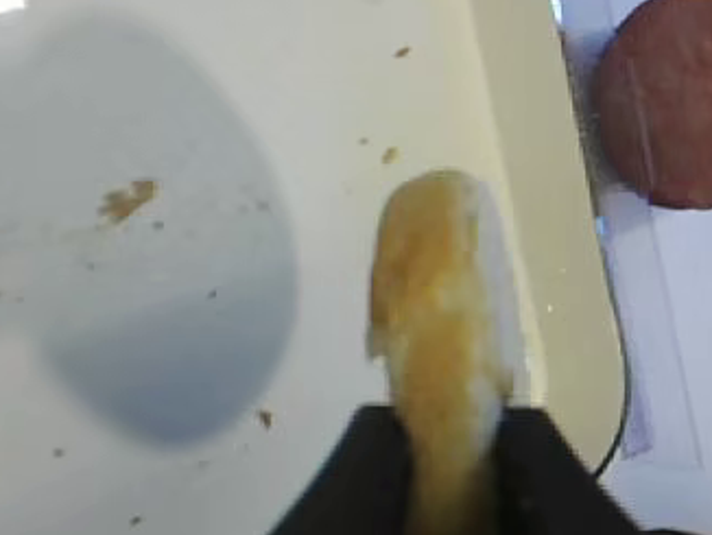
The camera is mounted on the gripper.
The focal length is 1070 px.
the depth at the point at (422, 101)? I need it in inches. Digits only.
11.5
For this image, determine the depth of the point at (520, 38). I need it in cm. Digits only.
29.6
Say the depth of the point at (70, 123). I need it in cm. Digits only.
23.8
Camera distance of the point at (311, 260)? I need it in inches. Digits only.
10.7
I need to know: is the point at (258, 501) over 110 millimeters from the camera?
Yes
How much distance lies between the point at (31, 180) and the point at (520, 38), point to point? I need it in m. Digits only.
0.138
